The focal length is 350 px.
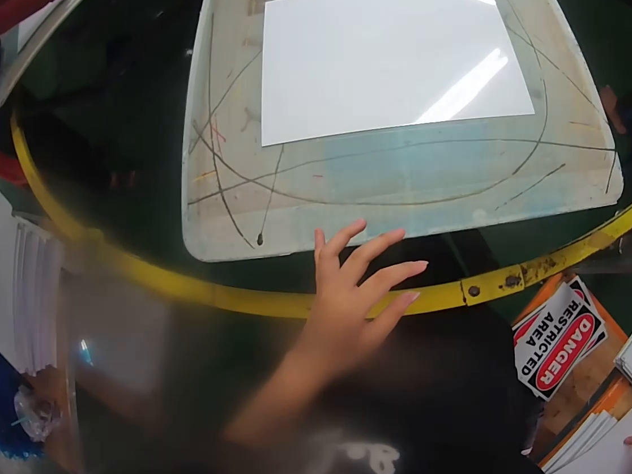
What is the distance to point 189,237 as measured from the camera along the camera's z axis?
42.8 cm

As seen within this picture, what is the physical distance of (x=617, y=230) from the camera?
0.45 m

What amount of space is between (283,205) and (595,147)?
0.41m

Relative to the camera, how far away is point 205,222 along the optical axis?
0.43m

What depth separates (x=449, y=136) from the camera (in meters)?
0.38

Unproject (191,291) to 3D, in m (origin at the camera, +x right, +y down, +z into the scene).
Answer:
(-0.185, 0.081, 0.485)

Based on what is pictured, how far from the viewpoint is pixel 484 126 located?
0.37 meters

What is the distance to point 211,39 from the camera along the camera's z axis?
18.35 inches

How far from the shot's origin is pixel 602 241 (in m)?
0.45

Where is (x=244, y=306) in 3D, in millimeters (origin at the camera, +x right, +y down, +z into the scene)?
(-102, 97, 477)

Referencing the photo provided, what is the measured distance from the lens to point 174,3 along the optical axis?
3.574 ft

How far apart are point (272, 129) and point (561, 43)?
526mm

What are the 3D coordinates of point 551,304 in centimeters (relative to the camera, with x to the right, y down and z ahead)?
(78.8, 25.4, 97.8)

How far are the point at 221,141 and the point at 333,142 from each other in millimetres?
152

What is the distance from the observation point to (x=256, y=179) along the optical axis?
0.42m
